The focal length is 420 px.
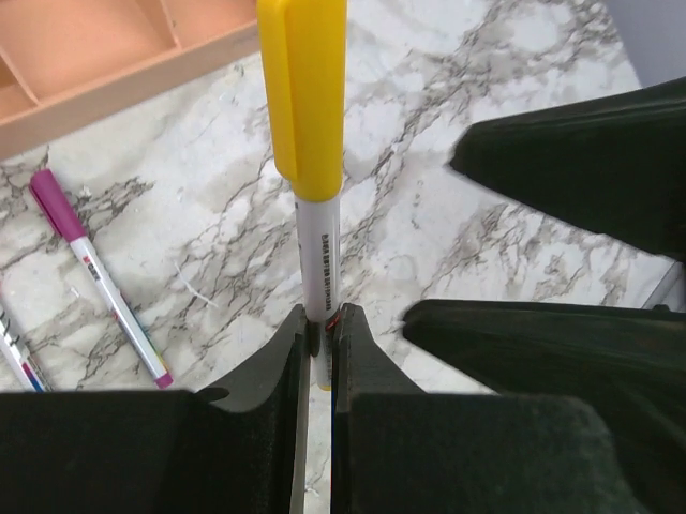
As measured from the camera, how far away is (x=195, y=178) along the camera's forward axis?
0.28 metres

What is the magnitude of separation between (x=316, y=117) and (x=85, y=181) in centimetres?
23.3

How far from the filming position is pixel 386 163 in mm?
341

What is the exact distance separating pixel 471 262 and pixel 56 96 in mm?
316

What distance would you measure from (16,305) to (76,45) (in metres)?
0.15

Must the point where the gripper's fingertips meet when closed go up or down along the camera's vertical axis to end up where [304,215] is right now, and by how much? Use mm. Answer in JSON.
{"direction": "up", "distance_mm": 28}

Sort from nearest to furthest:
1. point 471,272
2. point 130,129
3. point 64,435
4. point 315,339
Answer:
point 64,435 → point 315,339 → point 130,129 → point 471,272

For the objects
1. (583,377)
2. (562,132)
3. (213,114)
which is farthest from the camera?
(213,114)

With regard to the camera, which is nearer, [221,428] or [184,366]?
[221,428]

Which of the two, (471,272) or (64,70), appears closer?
(64,70)

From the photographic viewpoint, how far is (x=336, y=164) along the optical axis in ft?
0.26

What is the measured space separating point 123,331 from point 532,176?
0.758 ft

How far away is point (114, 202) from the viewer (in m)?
0.25

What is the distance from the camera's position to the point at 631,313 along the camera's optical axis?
0.07 metres

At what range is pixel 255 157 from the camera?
293mm

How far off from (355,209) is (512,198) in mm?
215

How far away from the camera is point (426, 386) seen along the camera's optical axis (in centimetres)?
34.3

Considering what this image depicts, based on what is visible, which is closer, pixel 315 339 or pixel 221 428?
pixel 221 428

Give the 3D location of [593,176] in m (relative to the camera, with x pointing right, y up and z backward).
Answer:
(0.061, 0.021, -0.103)

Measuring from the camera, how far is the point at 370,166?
1.097 ft

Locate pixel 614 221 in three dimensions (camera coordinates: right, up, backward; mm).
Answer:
(72, 11, -112)

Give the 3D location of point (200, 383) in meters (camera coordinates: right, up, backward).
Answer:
(-0.093, -0.077, -0.267)

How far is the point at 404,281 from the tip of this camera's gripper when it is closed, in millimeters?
199

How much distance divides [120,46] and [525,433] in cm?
28.5

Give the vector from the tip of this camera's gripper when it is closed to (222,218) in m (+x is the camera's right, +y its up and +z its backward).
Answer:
(-0.076, 0.048, -0.131)

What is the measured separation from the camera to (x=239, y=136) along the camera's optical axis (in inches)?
11.40

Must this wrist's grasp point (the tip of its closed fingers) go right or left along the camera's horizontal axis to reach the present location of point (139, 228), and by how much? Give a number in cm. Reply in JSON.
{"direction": "left", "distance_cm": 12.1}
